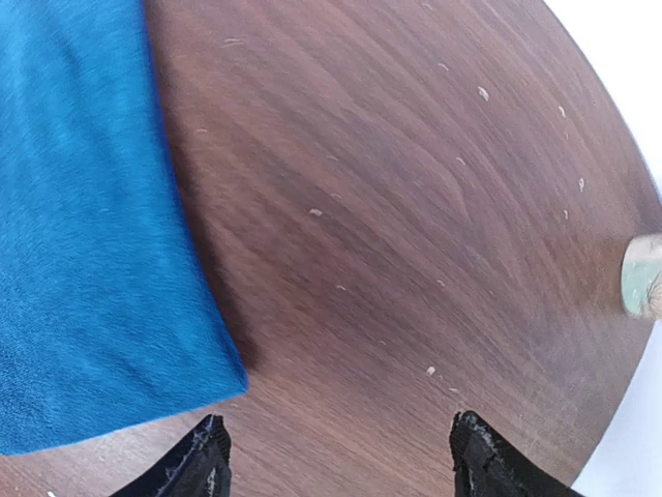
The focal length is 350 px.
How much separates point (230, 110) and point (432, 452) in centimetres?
22.2

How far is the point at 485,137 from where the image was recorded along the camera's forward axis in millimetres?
196

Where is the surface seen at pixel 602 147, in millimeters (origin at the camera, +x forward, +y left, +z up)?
(240, -235, 87)

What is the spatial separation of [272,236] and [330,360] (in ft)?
0.218

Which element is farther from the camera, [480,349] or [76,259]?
[480,349]

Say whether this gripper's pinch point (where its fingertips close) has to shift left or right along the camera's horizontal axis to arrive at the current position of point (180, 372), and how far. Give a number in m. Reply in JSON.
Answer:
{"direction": "left", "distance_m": 0.069}

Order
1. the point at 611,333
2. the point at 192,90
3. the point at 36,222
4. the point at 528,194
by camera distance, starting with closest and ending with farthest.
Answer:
1. the point at 36,222
2. the point at 192,90
3. the point at 528,194
4. the point at 611,333

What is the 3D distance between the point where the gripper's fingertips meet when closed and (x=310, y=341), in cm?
7.3

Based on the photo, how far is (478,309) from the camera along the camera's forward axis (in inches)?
7.56

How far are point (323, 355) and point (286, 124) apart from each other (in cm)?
11.3

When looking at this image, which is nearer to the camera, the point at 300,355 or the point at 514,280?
the point at 300,355

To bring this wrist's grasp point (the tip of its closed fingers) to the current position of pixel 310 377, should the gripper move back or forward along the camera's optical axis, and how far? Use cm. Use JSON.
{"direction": "forward", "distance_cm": 7.1}

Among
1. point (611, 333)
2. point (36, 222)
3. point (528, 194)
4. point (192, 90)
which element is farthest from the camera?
point (611, 333)

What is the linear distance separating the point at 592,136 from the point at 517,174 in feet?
0.383

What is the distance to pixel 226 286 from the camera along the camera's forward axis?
6.00 inches

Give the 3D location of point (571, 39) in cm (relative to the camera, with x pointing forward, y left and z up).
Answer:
(23.7, -22.0, 19.3)

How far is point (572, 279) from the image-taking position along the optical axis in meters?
0.221

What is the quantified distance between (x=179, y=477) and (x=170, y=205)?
0.108m

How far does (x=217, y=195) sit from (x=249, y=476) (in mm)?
143

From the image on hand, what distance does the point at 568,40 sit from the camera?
235 mm

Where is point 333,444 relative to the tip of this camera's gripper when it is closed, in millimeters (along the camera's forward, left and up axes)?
(74, 3, -50)

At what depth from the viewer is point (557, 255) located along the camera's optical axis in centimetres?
21.4

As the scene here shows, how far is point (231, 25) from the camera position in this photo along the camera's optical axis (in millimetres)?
153

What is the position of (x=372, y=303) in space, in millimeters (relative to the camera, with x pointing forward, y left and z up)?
(173, -18, -29)

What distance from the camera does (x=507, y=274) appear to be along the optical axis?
7.84 inches

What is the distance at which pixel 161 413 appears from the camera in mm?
132

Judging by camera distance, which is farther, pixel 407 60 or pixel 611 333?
pixel 611 333
